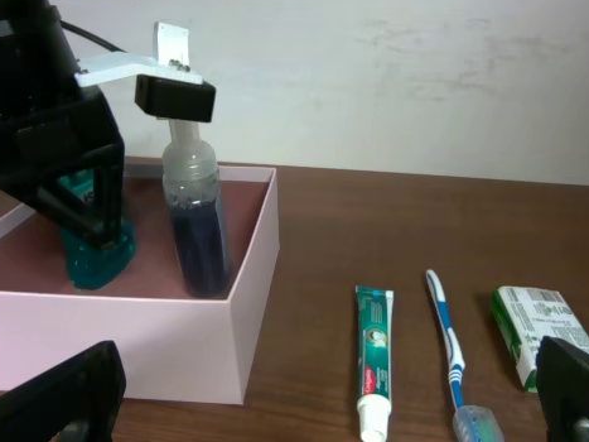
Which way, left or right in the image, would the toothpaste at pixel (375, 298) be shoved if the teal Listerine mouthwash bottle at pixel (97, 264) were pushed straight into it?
right

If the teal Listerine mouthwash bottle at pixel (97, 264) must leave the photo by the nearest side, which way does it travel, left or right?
left

